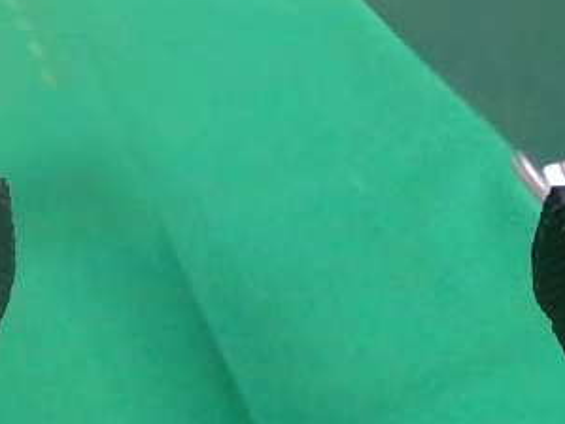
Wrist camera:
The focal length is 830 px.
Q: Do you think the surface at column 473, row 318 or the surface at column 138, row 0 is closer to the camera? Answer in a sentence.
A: Of the surface at column 473, row 318 and the surface at column 138, row 0, the shallower in depth is the surface at column 473, row 318.
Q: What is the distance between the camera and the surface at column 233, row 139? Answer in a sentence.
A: The depth of the surface at column 233, row 139 is 33.9 inches.
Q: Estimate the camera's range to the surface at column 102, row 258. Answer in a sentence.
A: Measured from the camera, the surface at column 102, row 258 is 30.9 inches away.
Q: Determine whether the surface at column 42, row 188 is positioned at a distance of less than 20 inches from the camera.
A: No.
